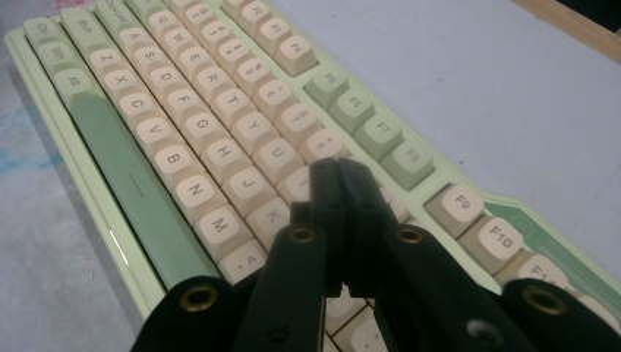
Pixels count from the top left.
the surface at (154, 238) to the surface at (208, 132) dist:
51 millimetres
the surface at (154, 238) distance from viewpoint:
119 millimetres
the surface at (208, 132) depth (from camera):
145 millimetres
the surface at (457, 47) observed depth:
253 millimetres
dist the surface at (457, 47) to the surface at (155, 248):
256 millimetres
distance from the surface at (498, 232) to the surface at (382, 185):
48 millimetres
